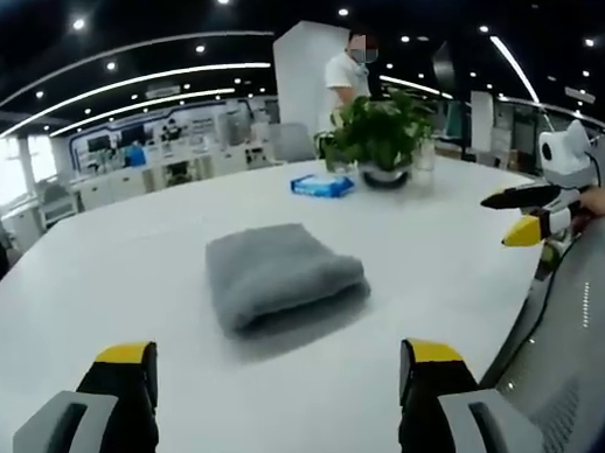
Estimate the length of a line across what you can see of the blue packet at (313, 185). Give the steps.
True size ~ 19.0 cm
Endpoints: (291, 185), (354, 185)
Size in the image = 354 - 291 = 63 px
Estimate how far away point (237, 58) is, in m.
4.366
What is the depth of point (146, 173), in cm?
267.7
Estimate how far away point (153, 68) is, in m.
3.709
